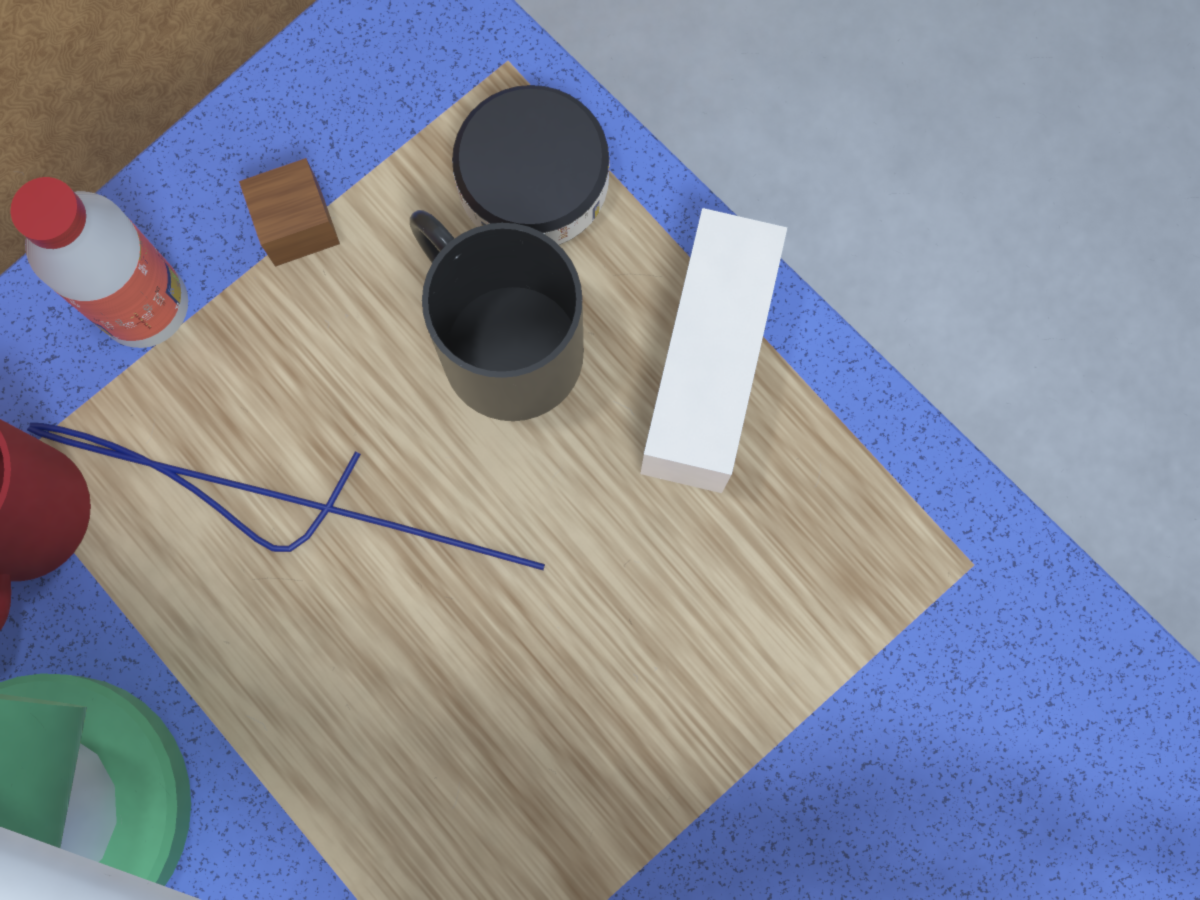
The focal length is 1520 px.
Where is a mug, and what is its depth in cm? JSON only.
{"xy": [502, 316], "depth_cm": 83.1}
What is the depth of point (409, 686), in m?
0.80
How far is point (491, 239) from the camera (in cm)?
75.3
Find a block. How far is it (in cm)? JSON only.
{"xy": [713, 351], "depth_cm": 77.2}
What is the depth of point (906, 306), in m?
1.50
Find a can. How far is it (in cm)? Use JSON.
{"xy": [532, 162], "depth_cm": 81.5}
